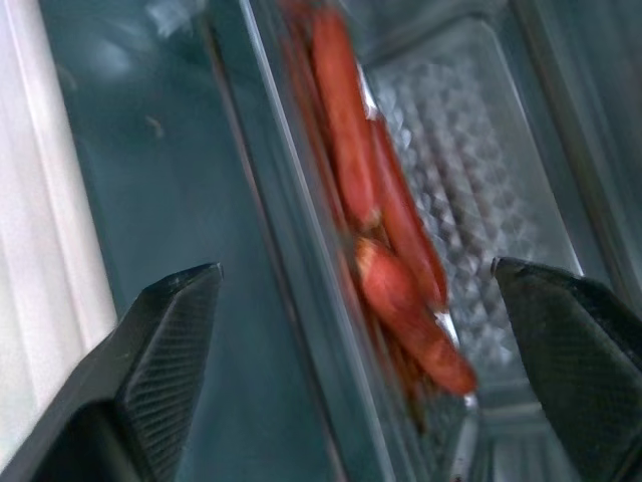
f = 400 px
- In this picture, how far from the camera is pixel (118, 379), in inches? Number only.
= 2.3
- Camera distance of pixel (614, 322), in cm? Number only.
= 6.4
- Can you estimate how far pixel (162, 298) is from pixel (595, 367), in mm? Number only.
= 75
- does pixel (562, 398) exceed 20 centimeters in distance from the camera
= no
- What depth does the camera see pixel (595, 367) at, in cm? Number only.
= 6.4
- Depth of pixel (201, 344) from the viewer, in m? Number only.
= 0.084
